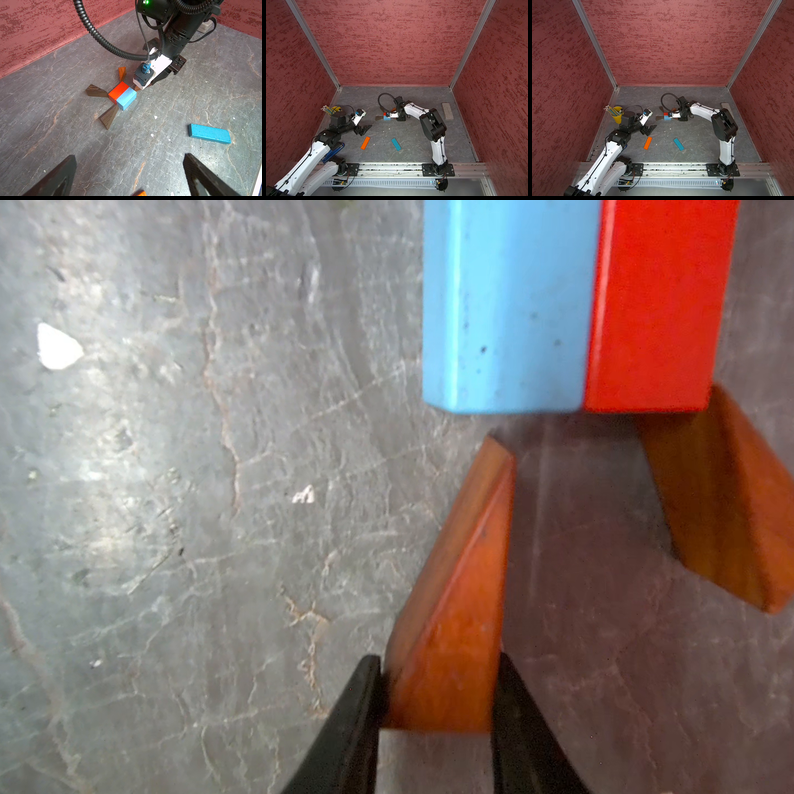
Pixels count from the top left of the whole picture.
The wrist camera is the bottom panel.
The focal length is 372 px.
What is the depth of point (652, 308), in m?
0.072
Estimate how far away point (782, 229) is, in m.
0.107
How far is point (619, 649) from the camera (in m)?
0.128
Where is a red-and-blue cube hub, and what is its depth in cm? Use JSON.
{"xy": [581, 275], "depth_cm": 6.9}
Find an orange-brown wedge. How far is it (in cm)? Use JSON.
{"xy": [736, 508], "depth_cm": 9.3}
